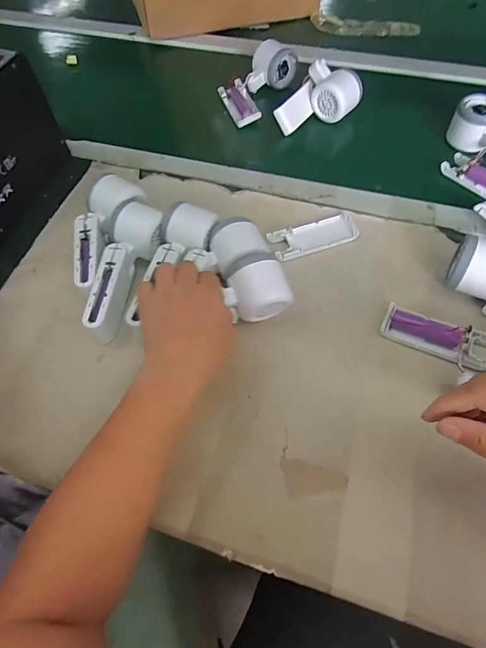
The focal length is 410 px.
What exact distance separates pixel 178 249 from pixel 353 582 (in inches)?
13.63

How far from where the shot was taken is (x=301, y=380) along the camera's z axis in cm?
40.7

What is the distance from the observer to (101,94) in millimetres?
1073

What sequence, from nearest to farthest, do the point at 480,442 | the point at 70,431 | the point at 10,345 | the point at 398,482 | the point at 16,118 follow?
the point at 480,442 → the point at 398,482 → the point at 70,431 → the point at 10,345 → the point at 16,118

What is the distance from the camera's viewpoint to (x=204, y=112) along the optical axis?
0.84 m

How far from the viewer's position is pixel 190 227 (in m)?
0.46

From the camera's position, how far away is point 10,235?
519 millimetres

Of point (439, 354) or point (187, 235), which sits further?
point (187, 235)

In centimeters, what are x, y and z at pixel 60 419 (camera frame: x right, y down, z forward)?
(-17.4, 9.0, 39.0)

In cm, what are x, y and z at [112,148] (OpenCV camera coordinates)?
(-18.8, -25.3, 59.1)

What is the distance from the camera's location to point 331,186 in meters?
0.54

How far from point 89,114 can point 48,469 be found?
1038 millimetres

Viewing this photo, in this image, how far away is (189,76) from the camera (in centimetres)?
78.6

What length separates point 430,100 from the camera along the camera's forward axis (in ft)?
2.17

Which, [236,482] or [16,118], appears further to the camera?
[16,118]

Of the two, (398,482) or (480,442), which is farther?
(398,482)

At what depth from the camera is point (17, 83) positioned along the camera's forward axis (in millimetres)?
472

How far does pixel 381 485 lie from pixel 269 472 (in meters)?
0.10

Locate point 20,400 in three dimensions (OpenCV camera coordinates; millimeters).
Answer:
(-220, 75, 405)

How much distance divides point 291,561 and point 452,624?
12.2cm

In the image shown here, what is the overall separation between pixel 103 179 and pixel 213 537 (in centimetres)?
39.7

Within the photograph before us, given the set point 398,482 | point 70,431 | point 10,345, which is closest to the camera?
point 398,482

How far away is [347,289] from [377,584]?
281mm
